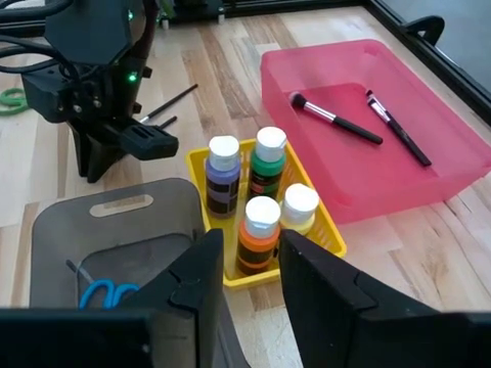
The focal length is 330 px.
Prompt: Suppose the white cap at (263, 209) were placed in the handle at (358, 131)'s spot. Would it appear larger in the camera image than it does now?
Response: No

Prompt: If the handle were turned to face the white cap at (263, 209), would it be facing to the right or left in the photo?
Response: Left

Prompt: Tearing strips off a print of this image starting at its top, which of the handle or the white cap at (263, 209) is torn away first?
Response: The handle

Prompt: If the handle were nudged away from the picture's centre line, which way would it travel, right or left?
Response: Right

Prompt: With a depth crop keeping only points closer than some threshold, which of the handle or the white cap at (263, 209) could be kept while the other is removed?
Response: The white cap

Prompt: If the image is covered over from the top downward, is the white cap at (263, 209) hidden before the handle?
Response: No

